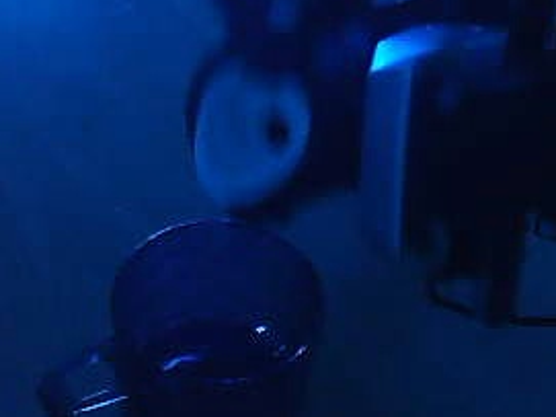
The camera sees the surface at column 530, row 111 at a depth of 313 mm.
Between the surface at column 222, row 231 and the surface at column 161, row 222, the one lying at greater depth is the surface at column 161, row 222.
The distance separating the surface at column 530, row 111 and the surface at column 222, row 231 is roughly 129 mm.
The image puts the surface at column 462, row 46 at a depth of 315 mm.
Between the surface at column 526, row 212 and the surface at column 161, row 216, the more distant from the lens is the surface at column 161, row 216.
The camera sees the surface at column 390, row 387 at a depth of 443 mm.
Going straight from the surface at column 526, row 212 to the surface at column 390, row 387 covers 150 mm.
